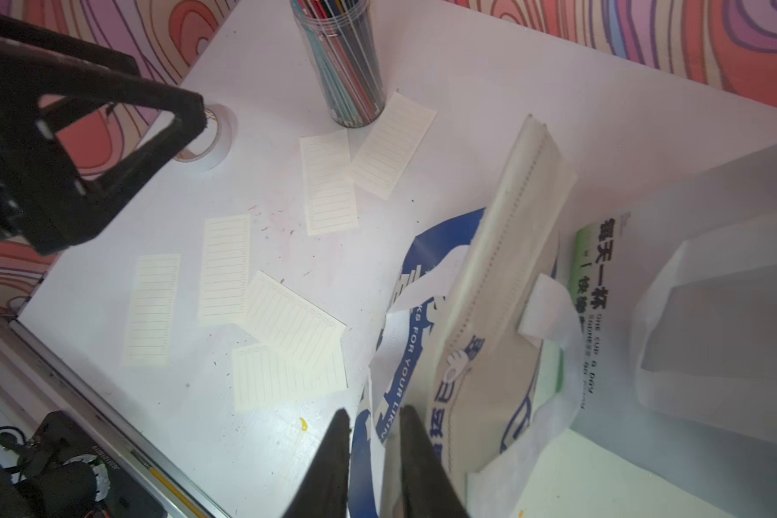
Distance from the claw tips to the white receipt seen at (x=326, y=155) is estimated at 0.379m.
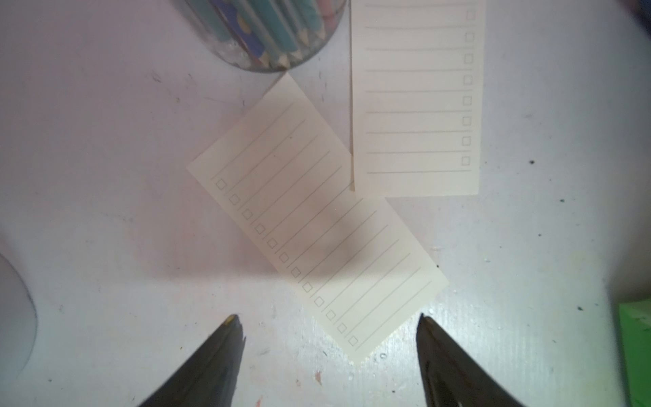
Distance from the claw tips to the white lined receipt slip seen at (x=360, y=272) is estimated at 0.041m.
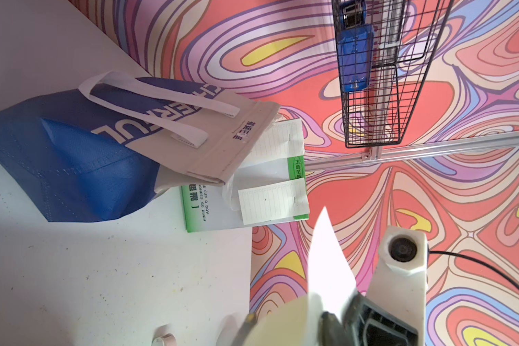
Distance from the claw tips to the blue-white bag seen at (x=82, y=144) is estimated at 0.239m.
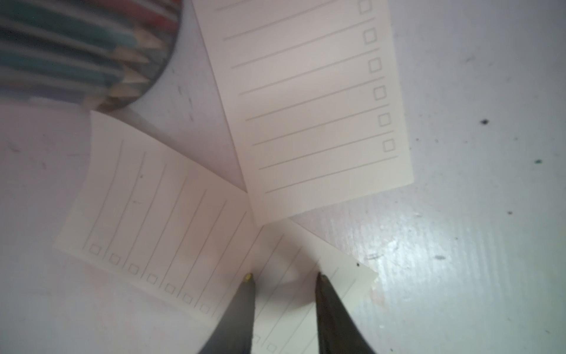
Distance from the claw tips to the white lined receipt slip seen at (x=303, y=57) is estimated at 0.095m.
